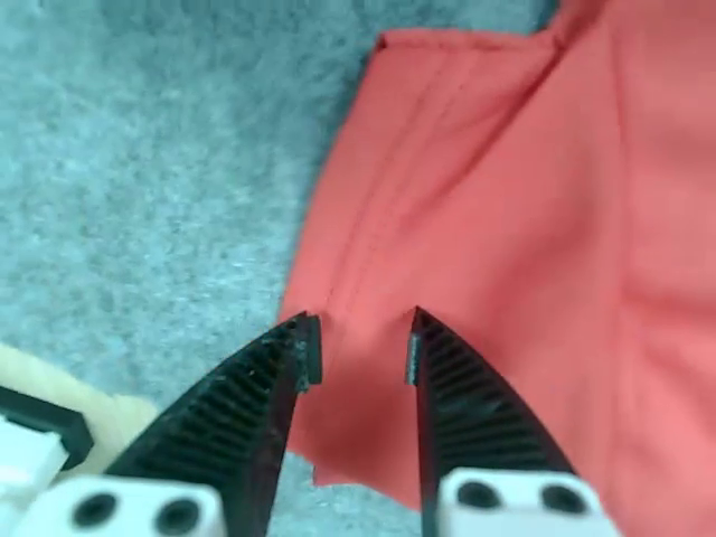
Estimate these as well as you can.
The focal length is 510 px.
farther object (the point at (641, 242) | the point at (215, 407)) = point at (641, 242)
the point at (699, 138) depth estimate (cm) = 11.1
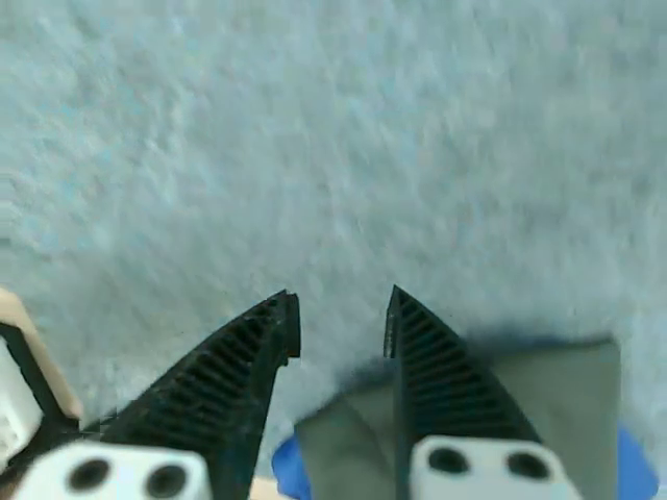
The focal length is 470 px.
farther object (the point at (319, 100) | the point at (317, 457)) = point at (317, 457)
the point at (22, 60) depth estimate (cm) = 17.8
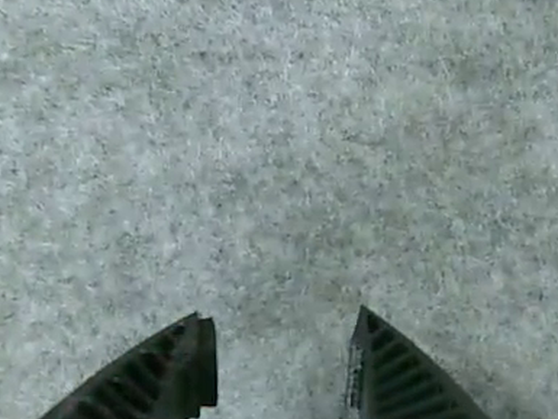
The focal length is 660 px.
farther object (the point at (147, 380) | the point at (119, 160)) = point at (119, 160)
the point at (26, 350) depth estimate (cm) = 15.9
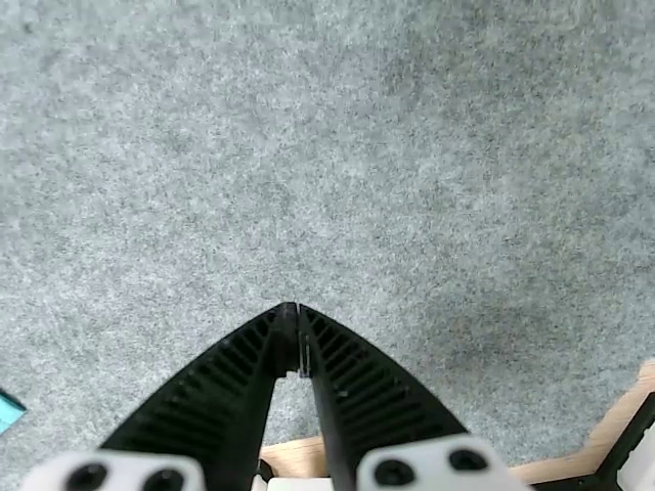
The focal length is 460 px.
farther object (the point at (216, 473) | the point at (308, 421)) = point at (308, 421)
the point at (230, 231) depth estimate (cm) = 22.0
